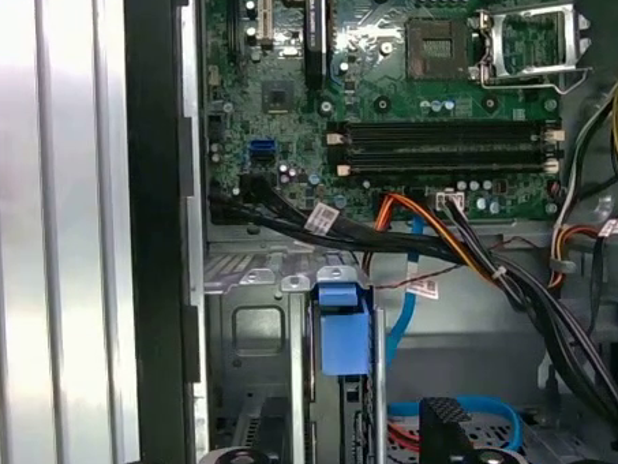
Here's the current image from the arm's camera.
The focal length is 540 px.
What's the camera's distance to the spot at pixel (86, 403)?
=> Around 39.9cm.
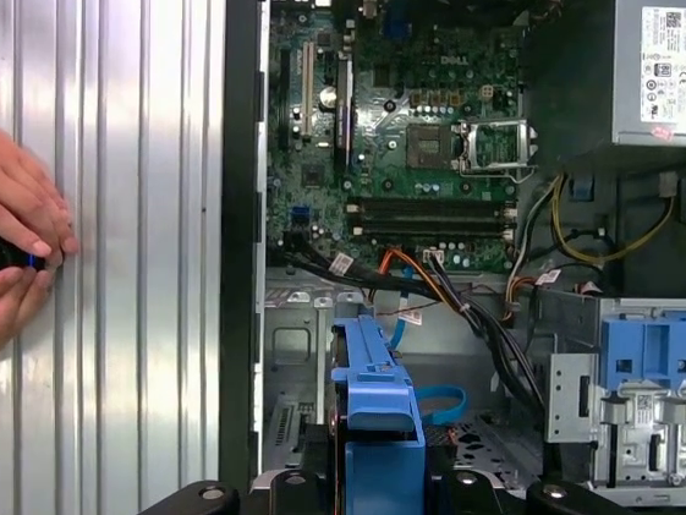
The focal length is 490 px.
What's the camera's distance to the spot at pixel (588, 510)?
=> Around 10.4cm.
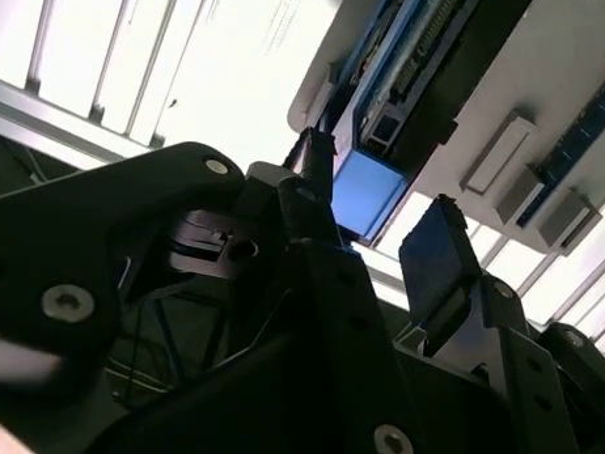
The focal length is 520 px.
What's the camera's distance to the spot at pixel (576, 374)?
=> Around 10.3cm.
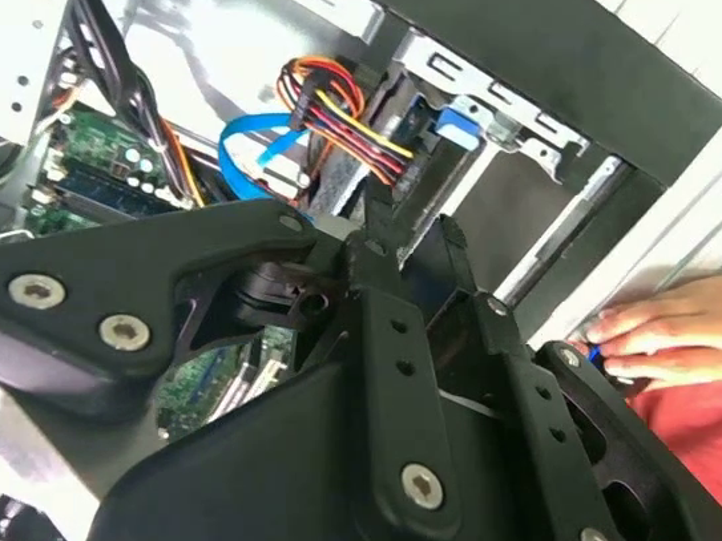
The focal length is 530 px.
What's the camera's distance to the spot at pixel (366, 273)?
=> Around 10.9cm.
